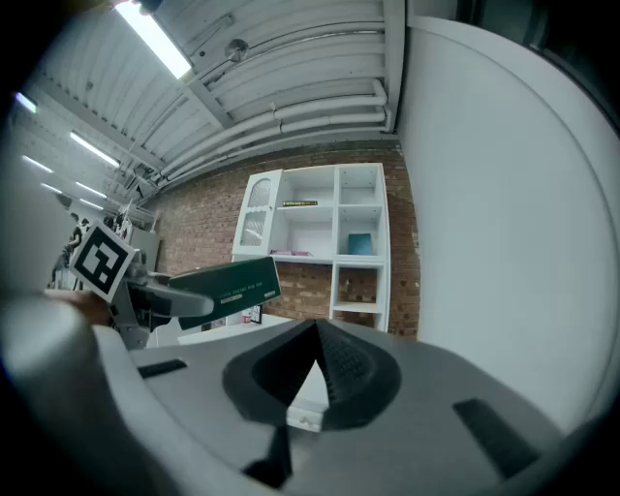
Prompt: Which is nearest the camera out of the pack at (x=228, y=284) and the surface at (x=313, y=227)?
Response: That's the pack at (x=228, y=284).

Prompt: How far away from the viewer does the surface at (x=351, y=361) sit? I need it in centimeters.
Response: 6.5 centimeters or so.

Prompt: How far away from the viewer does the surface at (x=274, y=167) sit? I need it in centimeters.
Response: Looks like 148.5 centimeters.

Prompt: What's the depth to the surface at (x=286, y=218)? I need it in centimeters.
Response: 109.5 centimeters or so.

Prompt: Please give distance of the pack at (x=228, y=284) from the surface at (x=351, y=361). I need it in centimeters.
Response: It's about 18.4 centimeters.

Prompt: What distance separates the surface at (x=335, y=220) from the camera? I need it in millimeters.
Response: Roughly 833 millimeters.

